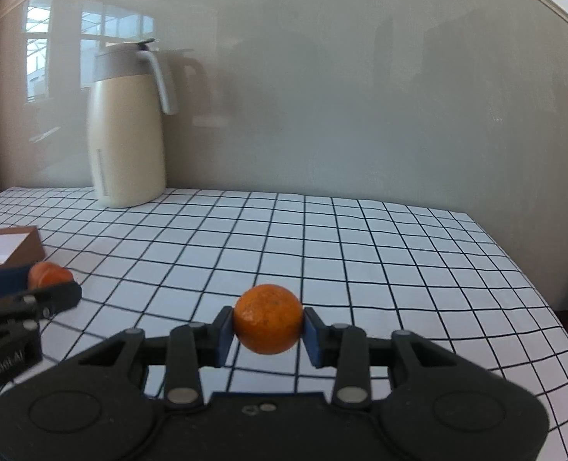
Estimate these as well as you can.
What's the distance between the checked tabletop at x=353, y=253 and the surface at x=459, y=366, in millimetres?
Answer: 288mm
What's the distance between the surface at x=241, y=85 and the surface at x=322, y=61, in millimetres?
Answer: 141mm
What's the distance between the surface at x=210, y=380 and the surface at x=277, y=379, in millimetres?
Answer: 48mm
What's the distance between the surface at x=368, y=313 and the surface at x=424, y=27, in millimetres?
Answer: 472mm
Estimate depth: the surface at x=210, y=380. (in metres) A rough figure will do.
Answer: 0.18m
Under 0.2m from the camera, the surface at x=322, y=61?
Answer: no
